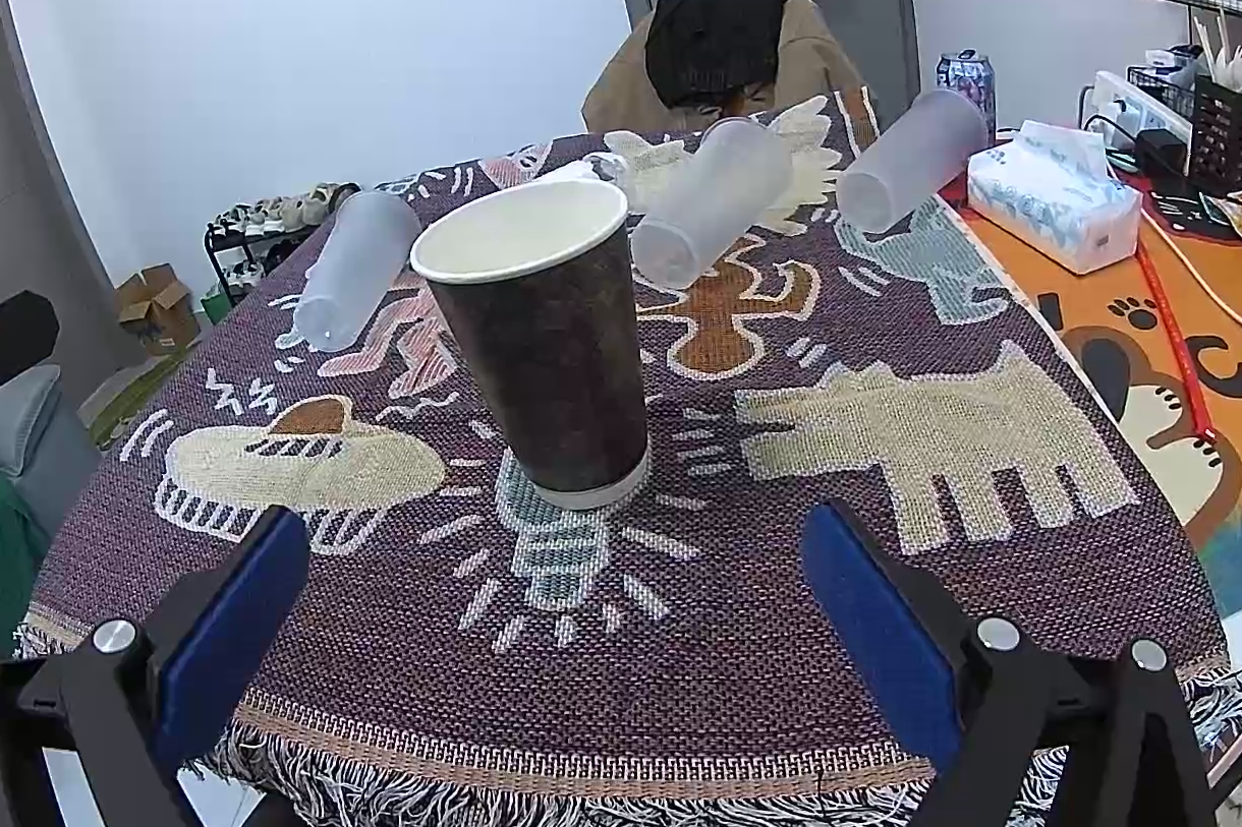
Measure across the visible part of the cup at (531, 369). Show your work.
Physical span ≈ 14.0 cm
Edges: (515, 187), (542, 494)
Span in the image = sqrt((542 - 515)^2 + (494 - 187)^2) = 308 px
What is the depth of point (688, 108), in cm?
113.8
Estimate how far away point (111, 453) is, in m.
0.384
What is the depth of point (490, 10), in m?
1.760
